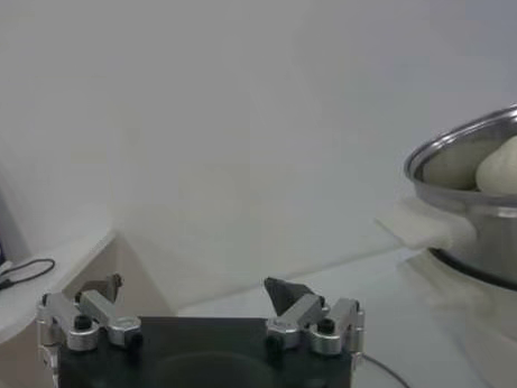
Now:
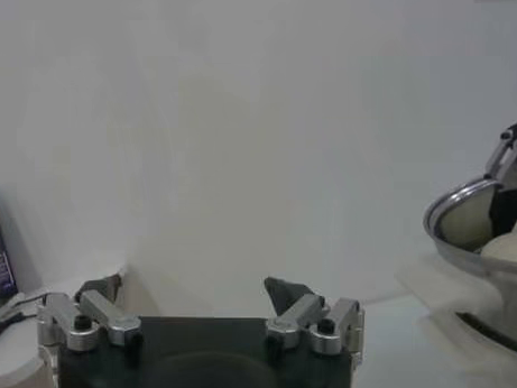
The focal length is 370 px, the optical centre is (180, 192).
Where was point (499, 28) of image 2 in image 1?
out of view
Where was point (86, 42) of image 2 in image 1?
[64, 1]
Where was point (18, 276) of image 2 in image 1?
[5, 245]
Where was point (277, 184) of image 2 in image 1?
[262, 144]
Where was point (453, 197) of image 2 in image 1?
[435, 145]
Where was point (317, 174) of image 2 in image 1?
[302, 133]
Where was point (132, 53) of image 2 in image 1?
[112, 12]
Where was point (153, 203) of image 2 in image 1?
[138, 168]
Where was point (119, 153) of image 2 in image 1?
[102, 117]
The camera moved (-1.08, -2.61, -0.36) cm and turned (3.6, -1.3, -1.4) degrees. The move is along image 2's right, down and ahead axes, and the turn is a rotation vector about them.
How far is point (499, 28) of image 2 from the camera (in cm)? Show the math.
Match in image 1: out of view, so can't triangulate
Estimated depth ~ 54.5 cm
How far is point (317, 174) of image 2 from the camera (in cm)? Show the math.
Match in image 1: (302, 133)
Lens distortion: small
Without the rotation = (302, 133) rotated by (-3.6, 1.3, 1.4) degrees = (312, 159)
Parallax in y = 159 - 174 = -15 px
Pixels from centre = 159 - 192 = -33 px
Depth = (focal length * move down - pixels from centre * move ahead) / parallax = (370 * (-2.61) - (-33) * (-0.36)) / (-15) = (-965.7 - 11.88) / (-15) = -977.58 / (-15) = 65.2 cm
